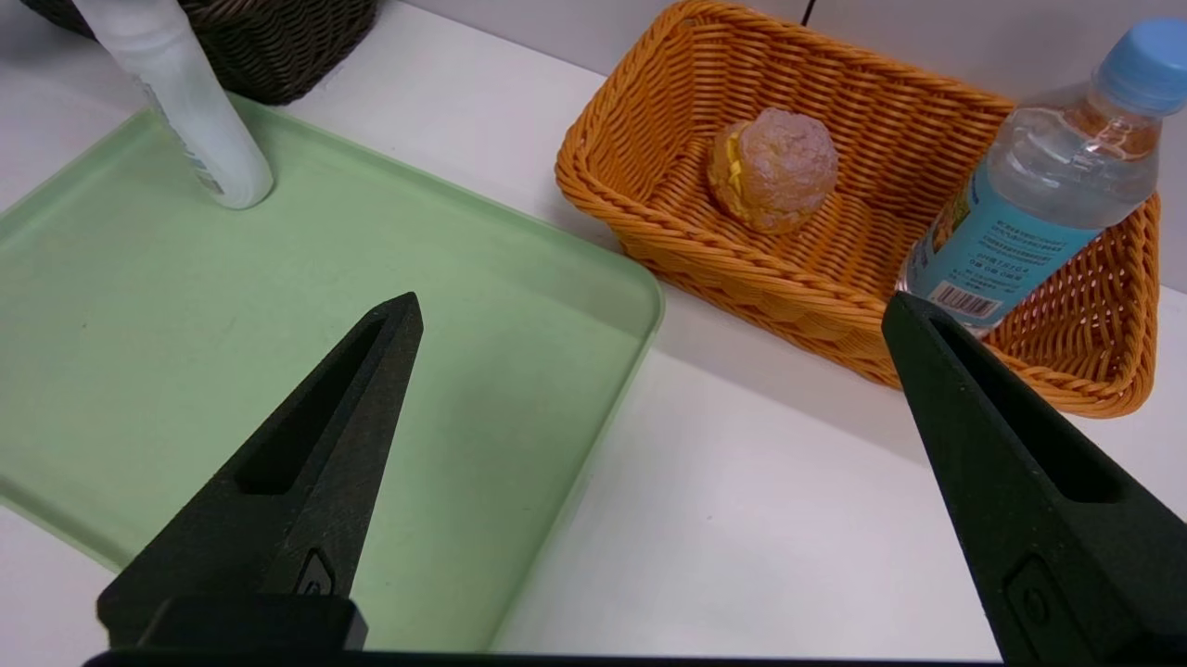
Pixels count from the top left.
If a robot mixed up left and right and fetched what it thought was the right one of the round pastry and the white squeeze bottle at (182, 102) in this image, which would it bring, the white squeeze bottle at (182, 102) or the round pastry?
Answer: The white squeeze bottle.
Which way does the white squeeze bottle at (182, 102) slide in the picture if it's pulled toward the round pastry, right or left?
Answer: Right.
In a selfie-style mirrored version of this photo, is the green tray at (279, 307) on the right side?
Answer: Yes.
To reach the green tray at (279, 307) from the image centre, should the gripper move towards or away from the image's left edge?
Answer: Towards.
